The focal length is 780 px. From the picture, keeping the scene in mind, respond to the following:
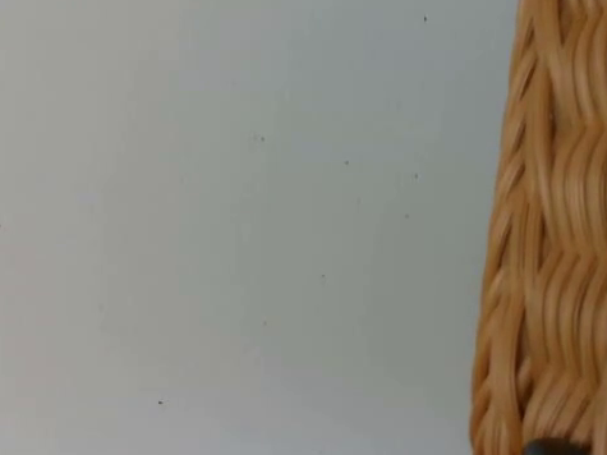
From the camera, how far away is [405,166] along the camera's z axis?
0.950 feet

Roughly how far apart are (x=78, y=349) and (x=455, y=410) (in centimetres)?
13.8

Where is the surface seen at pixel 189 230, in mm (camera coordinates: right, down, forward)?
(-37, 1, 253)

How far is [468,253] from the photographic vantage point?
0.30 metres

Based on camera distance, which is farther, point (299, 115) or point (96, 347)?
point (299, 115)

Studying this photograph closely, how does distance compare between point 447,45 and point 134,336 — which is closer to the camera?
point 134,336

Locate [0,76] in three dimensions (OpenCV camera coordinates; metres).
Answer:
(-0.088, -0.044, 0.235)

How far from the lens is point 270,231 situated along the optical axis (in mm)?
265

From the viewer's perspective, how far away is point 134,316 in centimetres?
24.3

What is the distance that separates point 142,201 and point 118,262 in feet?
0.07

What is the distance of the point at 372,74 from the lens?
0.944ft

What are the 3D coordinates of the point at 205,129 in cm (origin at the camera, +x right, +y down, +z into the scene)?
(-3.2, -3.2, 25.9)

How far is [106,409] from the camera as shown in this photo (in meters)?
0.24

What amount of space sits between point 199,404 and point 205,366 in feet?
0.04

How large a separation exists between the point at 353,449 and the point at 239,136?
0.11 m

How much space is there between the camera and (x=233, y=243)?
0.849 ft

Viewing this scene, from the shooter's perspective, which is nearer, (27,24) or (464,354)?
(27,24)

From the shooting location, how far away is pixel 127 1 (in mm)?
253

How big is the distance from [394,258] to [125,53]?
0.12 meters

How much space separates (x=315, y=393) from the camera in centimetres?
26.5
